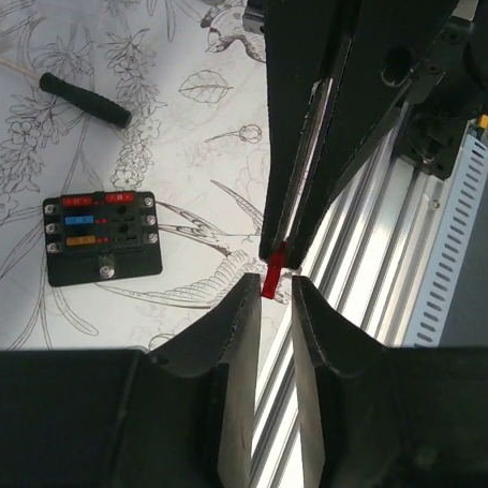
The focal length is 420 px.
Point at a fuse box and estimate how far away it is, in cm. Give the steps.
Position in the image: (102, 238)
Endpoints: (45, 242), (158, 231)
Size in pixels = sqrt((158 - 45)^2 + (242 - 231)^2) = 114 px
True size: about 8.5 cm
Distance = focal length * true size / size in pixels = 420 * 8.5 / 114 = 31.3 cm
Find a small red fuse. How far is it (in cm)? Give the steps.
Position in the image: (272, 277)
Endpoints: (265, 297), (282, 241)
Size in pixels = sqrt((282 - 265)^2 + (297 - 241)^2) = 59 px
True size: about 2.1 cm
Distance = focal length * true size / size in pixels = 420 * 2.1 / 59 = 14.9 cm
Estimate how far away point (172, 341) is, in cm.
8.7
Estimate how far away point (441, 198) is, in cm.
44.7
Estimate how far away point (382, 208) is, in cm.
42.6
